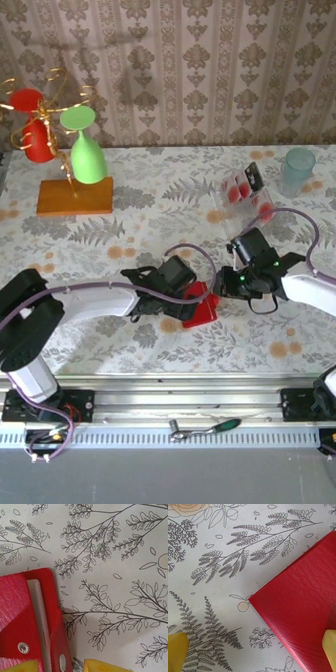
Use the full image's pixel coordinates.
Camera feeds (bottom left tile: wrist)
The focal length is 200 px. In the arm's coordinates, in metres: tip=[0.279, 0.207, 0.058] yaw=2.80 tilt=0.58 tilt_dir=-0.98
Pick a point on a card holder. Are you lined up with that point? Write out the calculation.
Card holder: pixel (3, 611)
Spot straight below the gripper: (92, 639)
Gap right in the image ≈ -0.060 m
Gap up in the image ≈ 0.018 m
Image right, in the arm's axes = (cos(yaw), sin(yaw)) = (cos(2.80), sin(2.80)) = (-0.942, 0.335)
Image up, in the arm's axes = (-sin(yaw), cos(yaw)) = (-0.335, -0.942)
Move = gap right × image right + gap up × image up = -0.060 × (-0.942, 0.335) + 0.018 × (-0.335, -0.942) = (0.050, -0.037) m
New position = tip + move = (0.279, 0.207) + (0.050, -0.037) = (0.329, 0.170) m
Distance to move = √(0.050² + (-0.037)²) = 0.062 m
Lined up (within 0.02 m)? 0.062 ≥ 0.02, so no
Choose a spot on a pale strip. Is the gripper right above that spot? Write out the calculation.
Pale strip: pixel (42, 624)
Spot straight below the gripper: (92, 639)
Gap right in the image ≈ -0.032 m
Gap up in the image ≈ 0.010 m
Image right, in the arm's axes = (cos(yaw), sin(yaw)) = (cos(2.80), sin(2.80)) = (-0.942, 0.335)
Image up, in the arm's axes = (-sin(yaw), cos(yaw)) = (-0.335, -0.942)
Move = gap right × image right + gap up × image up = -0.032 × (-0.942, 0.335) + 0.010 × (-0.335, -0.942) = (0.027, -0.020) m
New position = tip + move = (0.279, 0.207) + (0.027, -0.020) = (0.306, 0.187) m
Distance to move = √(0.027² + (-0.020)²) = 0.034 m
Lined up (within 0.02 m)? 0.034 ≥ 0.02, so no
